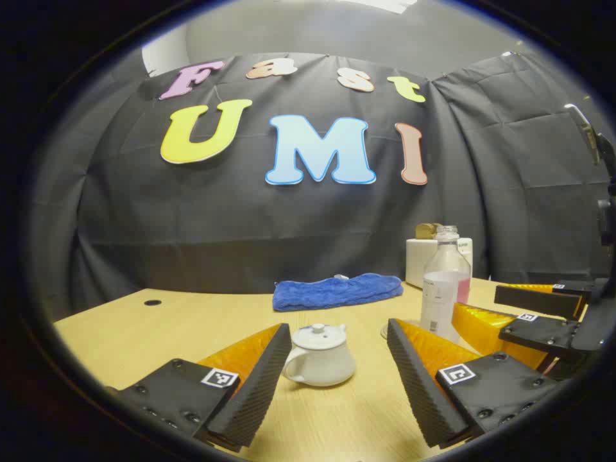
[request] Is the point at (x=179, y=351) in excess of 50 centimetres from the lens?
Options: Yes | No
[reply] No
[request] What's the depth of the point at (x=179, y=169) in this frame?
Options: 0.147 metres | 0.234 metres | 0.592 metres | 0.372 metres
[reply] 0.592 metres
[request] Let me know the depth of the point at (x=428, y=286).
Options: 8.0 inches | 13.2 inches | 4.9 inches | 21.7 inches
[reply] 8.0 inches
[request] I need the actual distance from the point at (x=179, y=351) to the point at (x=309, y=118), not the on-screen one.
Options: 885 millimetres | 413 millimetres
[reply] 885 millimetres
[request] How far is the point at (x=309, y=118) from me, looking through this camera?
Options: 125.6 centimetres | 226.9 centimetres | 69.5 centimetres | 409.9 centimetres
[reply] 69.5 centimetres
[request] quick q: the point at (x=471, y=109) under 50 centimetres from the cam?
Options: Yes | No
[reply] No
